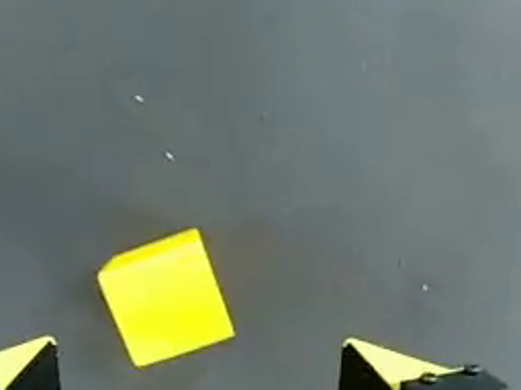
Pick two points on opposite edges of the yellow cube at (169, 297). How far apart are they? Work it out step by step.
Actual span ≈ 2.9 cm
Edge pixels: (115, 317), (215, 281)
Apparent span = √((215 − 115)² + (317 − 281)²) = 106 px
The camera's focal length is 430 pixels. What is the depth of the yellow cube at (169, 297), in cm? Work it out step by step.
Distance = focal length × actual span ÷ apparent span = 430 × 2.9 ÷ 106 = 11.8 cm
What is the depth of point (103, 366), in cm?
14.2
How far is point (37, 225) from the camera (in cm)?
14.1
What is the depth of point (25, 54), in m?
0.140
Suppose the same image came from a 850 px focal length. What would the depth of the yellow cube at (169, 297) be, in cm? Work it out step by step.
Distance = focal length × actual span ÷ apparent span = 850 × 2.9 ÷ 106 = 23.3 cm
